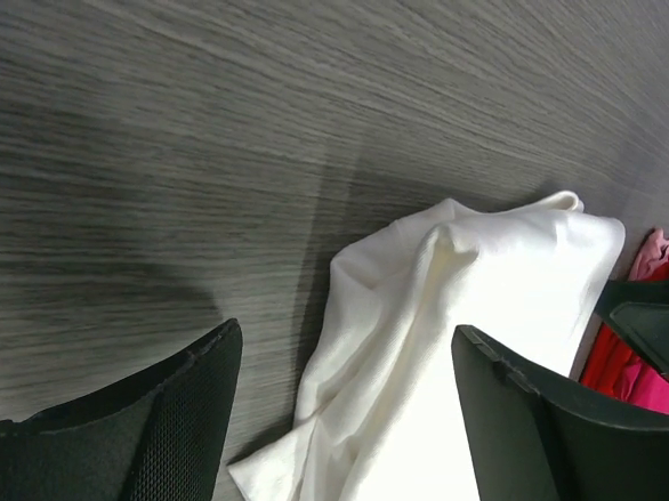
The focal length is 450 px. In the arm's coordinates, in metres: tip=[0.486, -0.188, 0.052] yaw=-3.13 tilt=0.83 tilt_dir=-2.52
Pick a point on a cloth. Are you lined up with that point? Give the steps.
Cloth: pixel (371, 470)
Spot straight below the gripper: (291, 295)
Error right in the picture ≈ 0.007 m
Error up in the picture ≈ -0.068 m
Picture right, in the arm's axes = (cos(yaw), sin(yaw)) = (cos(-3.13), sin(-3.13)) = (-1.000, -0.012)
Picture up, in the arm's axes = (-sin(yaw), cos(yaw)) = (0.012, -1.000)
Move = error right × picture right + error up × picture up = 0.007 × (-1.000, -0.012) + (-0.068) × (0.012, -1.000) = (-0.008, 0.068) m
Target = tip + move = (0.486, -0.188) + (-0.008, 0.068) = (0.478, -0.120) m
Length of the move = √((-0.008)² + 0.068²) = 0.068 m
Lined up (within 0.02 m)? 0.068 ≥ 0.02, so no
